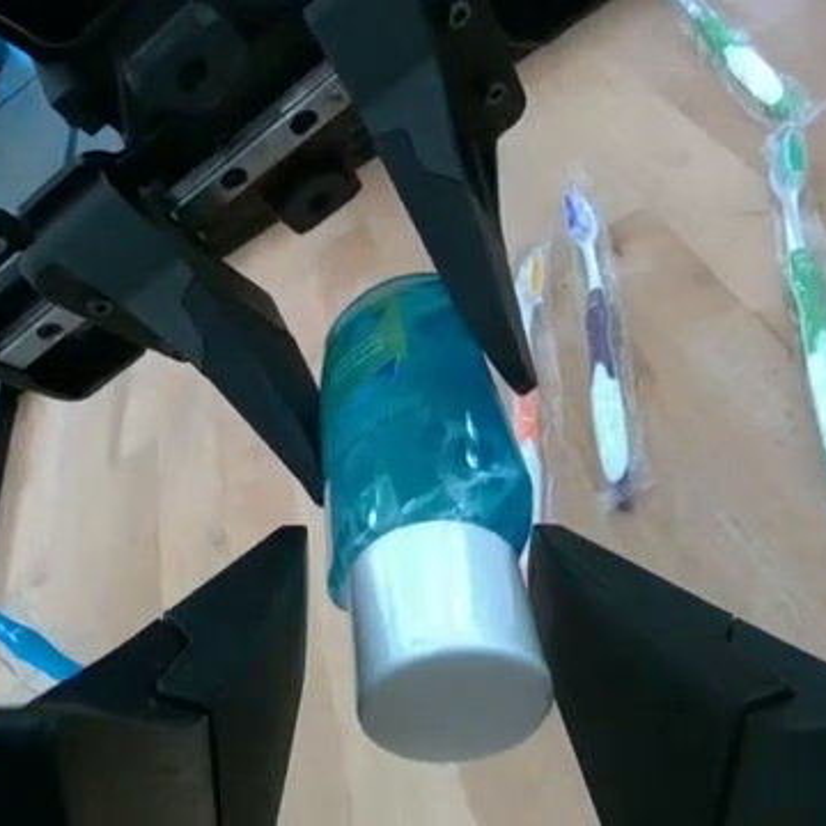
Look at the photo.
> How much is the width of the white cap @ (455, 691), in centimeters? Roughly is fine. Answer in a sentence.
The true width of the white cap @ (455, 691) is 2 centimeters.
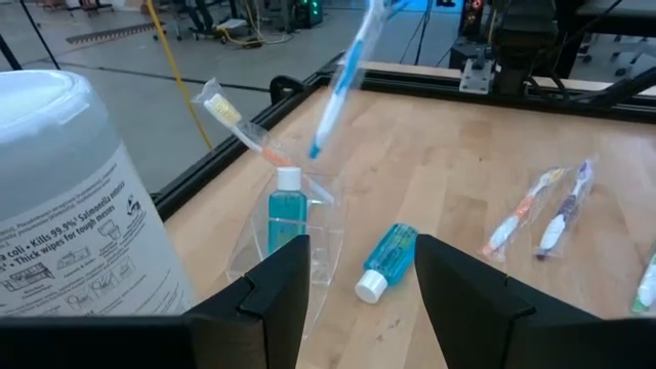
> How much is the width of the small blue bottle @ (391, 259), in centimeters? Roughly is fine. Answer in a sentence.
The true width of the small blue bottle @ (391, 259) is 3 centimeters.
